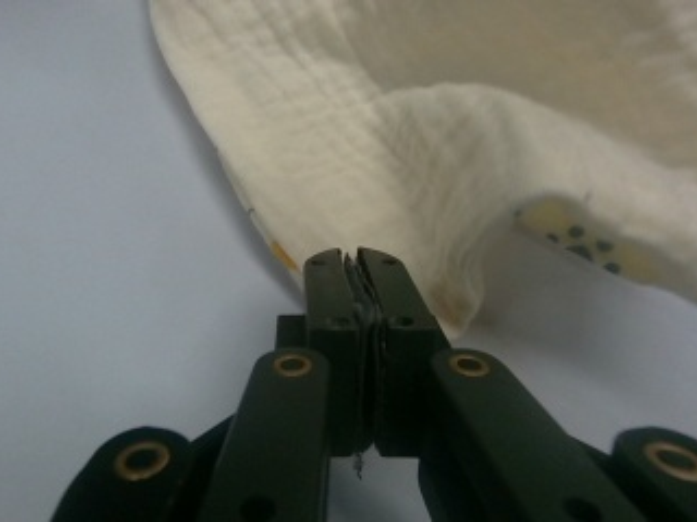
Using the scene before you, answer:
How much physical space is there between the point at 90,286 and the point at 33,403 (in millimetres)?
31

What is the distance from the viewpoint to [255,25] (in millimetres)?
159

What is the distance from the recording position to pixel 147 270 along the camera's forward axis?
0.401 feet

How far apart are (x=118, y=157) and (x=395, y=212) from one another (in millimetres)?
86

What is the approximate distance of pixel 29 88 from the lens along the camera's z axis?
15.0 cm

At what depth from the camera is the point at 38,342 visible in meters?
0.11

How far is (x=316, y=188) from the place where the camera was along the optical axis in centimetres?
12.6

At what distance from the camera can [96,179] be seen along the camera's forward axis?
0.14 m

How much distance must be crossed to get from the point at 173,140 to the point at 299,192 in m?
0.05

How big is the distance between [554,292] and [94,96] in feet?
0.50

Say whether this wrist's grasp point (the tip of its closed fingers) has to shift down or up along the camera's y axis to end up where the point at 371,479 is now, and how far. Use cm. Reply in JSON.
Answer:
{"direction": "down", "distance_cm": 3.7}

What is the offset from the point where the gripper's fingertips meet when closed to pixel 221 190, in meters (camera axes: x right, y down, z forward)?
(-0.036, -0.027, 0.020)

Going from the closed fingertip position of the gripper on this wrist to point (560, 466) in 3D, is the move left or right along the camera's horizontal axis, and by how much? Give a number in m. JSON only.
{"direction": "right", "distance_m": 0.024}

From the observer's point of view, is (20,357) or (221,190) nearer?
(20,357)

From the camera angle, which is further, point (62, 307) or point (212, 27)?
point (212, 27)

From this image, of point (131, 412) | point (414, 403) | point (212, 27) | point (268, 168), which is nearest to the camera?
point (414, 403)

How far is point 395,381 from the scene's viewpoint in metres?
0.08

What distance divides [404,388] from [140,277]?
0.08m

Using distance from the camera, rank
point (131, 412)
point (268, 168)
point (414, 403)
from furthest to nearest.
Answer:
point (268, 168) → point (131, 412) → point (414, 403)

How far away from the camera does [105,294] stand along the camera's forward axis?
0.12 metres

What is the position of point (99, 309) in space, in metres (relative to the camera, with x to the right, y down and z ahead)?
(-0.064, 0.013, 0.116)

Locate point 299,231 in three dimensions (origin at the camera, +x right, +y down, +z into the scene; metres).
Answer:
(-0.012, -0.007, 0.114)

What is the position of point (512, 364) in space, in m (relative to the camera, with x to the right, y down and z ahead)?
(0.040, 0.025, 0.120)

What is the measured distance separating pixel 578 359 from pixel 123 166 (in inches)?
5.37

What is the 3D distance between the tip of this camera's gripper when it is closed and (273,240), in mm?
21

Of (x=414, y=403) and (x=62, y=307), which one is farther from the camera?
(x=62, y=307)

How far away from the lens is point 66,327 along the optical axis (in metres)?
0.11
